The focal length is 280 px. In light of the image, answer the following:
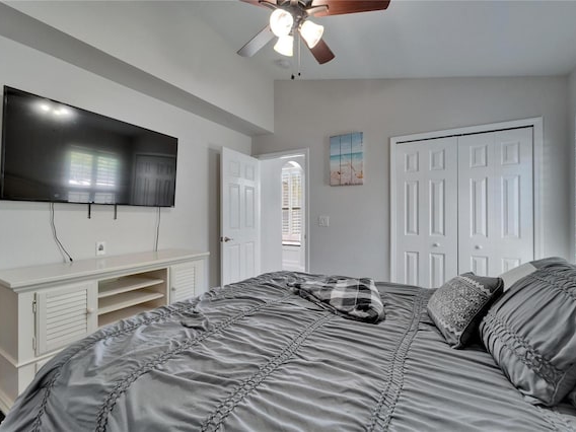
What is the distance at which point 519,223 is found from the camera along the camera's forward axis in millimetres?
2515

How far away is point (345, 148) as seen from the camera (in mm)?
3377

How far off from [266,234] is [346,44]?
106 inches

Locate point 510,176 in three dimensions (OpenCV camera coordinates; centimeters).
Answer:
(208, -36, 255)

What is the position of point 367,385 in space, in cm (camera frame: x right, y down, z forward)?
(21, 45, 73)

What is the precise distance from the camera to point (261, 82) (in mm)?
3658

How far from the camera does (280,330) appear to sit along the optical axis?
110 centimetres

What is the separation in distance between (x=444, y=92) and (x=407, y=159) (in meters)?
0.75

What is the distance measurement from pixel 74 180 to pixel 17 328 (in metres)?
1.02

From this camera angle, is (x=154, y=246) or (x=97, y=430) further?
(x=154, y=246)

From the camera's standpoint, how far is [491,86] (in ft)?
8.64

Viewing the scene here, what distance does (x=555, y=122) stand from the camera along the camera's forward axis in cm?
237

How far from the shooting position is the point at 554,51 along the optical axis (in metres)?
2.00

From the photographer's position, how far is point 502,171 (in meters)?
2.58

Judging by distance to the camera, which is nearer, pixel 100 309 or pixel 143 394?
pixel 143 394

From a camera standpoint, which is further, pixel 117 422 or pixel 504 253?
pixel 504 253

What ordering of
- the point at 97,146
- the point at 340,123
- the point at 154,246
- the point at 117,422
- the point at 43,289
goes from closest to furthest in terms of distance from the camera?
the point at 117,422 → the point at 43,289 → the point at 97,146 → the point at 154,246 → the point at 340,123

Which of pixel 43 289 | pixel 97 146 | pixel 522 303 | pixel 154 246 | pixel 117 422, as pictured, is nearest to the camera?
pixel 117 422

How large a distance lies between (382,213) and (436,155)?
0.82 meters

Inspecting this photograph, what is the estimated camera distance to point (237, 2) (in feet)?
8.00

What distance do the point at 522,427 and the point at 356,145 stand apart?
3038 millimetres

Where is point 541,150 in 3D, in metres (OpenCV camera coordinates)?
(2.25, -0.58, 2.42)

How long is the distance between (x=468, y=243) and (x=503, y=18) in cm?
188
